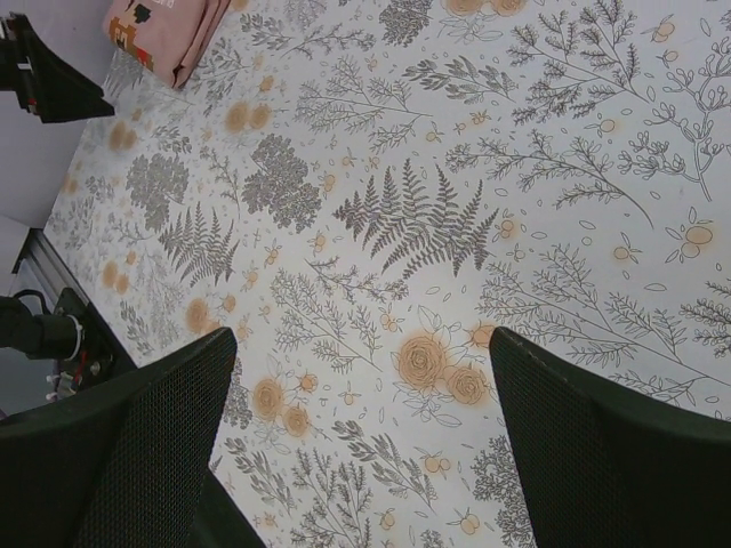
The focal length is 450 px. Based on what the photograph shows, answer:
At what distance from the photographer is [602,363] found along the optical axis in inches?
11.33

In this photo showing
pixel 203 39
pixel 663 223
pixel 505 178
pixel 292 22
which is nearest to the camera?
pixel 663 223

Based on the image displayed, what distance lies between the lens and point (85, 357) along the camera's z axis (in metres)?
0.63

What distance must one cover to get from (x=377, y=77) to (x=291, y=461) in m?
0.37

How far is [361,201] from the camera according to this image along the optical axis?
412mm

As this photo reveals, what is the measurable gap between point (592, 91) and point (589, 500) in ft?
1.02

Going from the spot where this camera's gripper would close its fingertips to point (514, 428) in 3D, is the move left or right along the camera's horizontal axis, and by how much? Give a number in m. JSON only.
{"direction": "right", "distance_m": 0.043}

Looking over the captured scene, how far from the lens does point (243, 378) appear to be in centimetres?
46.2

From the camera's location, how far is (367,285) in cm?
39.6

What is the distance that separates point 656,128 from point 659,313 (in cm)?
12.1

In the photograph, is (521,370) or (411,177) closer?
(521,370)

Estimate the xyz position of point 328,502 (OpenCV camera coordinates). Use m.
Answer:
(-0.033, 0.194, 0.386)

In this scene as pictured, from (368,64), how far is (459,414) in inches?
12.99

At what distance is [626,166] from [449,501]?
0.27 metres

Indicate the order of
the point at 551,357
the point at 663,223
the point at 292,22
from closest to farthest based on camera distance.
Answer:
1. the point at 551,357
2. the point at 663,223
3. the point at 292,22

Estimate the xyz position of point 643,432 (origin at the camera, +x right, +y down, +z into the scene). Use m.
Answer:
(0.042, 0.023, 0.067)

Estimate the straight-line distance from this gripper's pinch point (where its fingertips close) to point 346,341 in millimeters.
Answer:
253

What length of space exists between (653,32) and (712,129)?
0.264 feet

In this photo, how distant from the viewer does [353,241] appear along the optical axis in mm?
410

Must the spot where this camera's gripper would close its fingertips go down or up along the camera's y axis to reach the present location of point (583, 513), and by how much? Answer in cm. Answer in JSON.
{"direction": "down", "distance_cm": 2.6}

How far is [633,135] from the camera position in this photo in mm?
296

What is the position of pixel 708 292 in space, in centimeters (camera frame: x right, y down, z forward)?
(20.3, 0.8, 26.3)

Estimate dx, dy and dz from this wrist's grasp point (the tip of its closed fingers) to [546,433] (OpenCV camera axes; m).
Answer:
(0.043, 0.017, -0.046)

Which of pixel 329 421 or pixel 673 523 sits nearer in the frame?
pixel 673 523

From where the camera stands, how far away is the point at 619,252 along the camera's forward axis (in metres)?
0.29

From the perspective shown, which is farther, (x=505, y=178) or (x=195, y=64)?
(x=195, y=64)

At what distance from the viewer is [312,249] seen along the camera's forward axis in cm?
43.6
